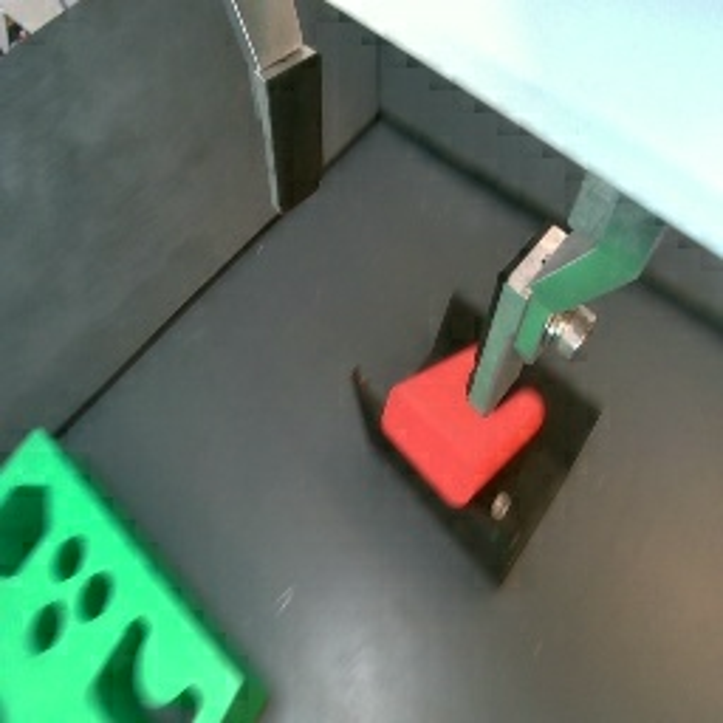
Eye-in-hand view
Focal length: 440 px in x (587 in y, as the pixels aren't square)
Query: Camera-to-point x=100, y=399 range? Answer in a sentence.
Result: The camera is separated from point x=100, y=399 by 40.4cm.
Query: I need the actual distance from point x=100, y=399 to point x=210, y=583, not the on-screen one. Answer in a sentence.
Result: The straight-line distance between point x=100, y=399 and point x=210, y=583 is 18.3cm.
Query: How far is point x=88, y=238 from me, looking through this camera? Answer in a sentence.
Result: The camera is separated from point x=88, y=238 by 38.9cm.
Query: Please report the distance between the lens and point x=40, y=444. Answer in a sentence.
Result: Point x=40, y=444 sits 33.0cm from the camera.
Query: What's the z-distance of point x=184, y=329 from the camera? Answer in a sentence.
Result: Point x=184, y=329 sits 42.1cm from the camera.
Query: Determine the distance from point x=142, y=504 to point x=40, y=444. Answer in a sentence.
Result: The distance from point x=142, y=504 to point x=40, y=444 is 8.0cm.
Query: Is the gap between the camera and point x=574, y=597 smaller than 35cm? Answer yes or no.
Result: yes
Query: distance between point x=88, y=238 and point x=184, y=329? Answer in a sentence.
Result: Point x=88, y=238 and point x=184, y=329 sit about 10.0cm from each other.
